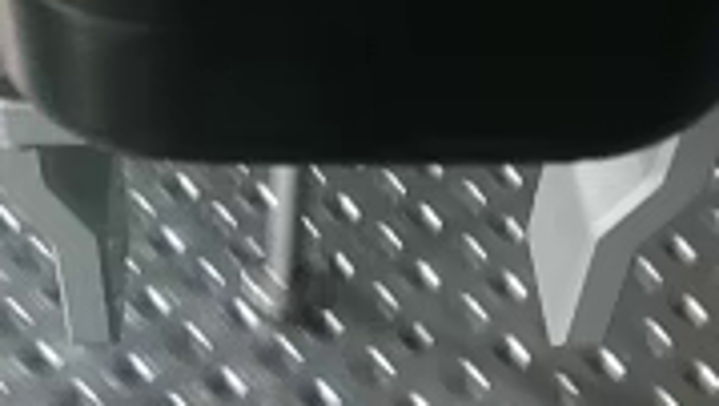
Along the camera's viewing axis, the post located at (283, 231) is 26.1 centimetres out.
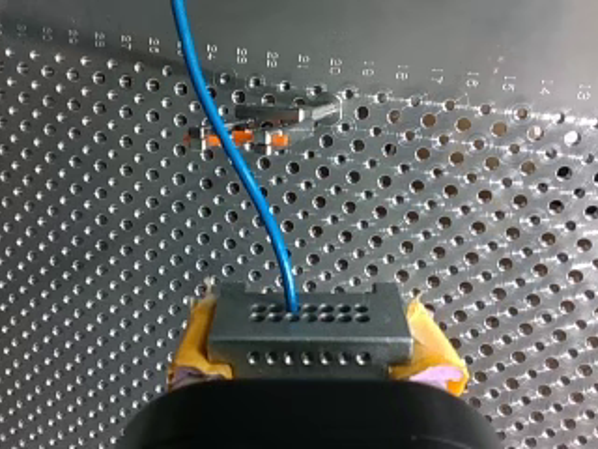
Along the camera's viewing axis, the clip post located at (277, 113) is 23.7 centimetres out.
